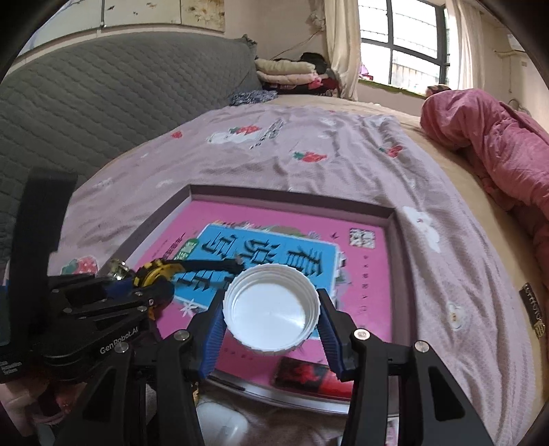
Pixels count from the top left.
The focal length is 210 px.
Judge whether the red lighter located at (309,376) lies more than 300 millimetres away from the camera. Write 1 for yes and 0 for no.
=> 0
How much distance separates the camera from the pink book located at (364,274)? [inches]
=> The depth is 7.7 inches.
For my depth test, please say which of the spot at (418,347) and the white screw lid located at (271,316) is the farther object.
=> I think the white screw lid located at (271,316).
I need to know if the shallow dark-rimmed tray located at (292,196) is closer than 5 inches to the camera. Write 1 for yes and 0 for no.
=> 0
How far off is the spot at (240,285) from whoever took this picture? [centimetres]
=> I'd say 11.4 centimetres.
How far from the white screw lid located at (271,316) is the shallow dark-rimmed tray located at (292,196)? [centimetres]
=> About 19.3 centimetres apart.
